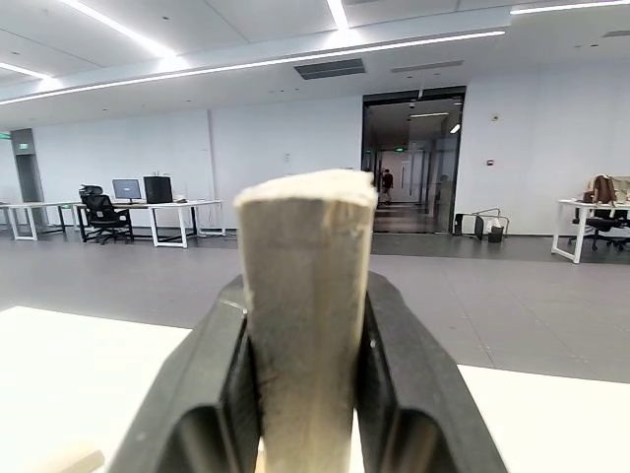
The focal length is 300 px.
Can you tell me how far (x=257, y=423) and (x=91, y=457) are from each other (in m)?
0.316

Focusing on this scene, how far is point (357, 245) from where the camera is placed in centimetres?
5.9

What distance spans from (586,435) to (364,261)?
1.398 ft

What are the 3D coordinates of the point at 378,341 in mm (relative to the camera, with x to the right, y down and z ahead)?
(13, 18, 62)

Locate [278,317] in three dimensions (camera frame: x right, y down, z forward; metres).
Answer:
(-0.007, 0.013, 0.061)

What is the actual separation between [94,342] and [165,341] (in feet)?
0.419

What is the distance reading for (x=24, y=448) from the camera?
0.305 meters

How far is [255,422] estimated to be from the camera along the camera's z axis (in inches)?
2.68

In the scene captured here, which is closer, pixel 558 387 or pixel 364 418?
pixel 364 418

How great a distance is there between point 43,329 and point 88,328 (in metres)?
0.089

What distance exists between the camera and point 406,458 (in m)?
0.056

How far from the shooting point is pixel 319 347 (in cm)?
6.2

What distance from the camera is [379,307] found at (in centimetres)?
6.8

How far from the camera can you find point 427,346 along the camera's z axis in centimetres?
6.1

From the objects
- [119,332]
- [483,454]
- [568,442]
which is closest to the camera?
[483,454]

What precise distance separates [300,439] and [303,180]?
2.29 inches

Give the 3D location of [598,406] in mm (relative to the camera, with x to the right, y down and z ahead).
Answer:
(344, 185, 355)

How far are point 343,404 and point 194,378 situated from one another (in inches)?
1.30

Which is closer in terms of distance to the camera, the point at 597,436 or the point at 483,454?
the point at 483,454

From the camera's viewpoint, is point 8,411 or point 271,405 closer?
point 271,405

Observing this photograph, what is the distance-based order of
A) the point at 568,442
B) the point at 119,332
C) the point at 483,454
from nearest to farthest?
the point at 483,454, the point at 568,442, the point at 119,332

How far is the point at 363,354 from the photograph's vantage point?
0.218ft

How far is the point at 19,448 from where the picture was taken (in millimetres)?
306
